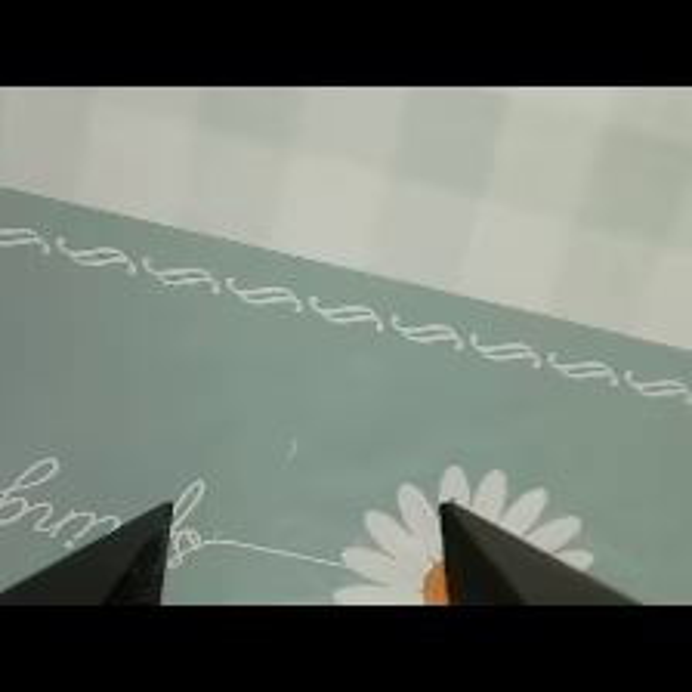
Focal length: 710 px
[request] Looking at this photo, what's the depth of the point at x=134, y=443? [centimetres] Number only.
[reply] 32.2
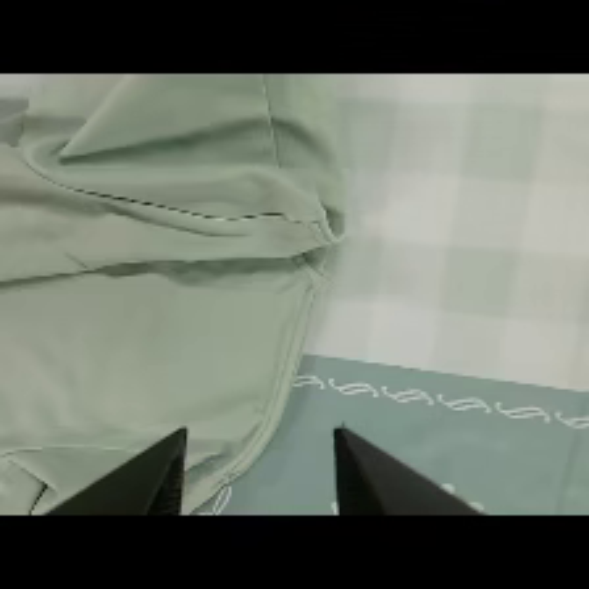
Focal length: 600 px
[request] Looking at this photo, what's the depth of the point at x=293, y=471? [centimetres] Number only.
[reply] 43.7
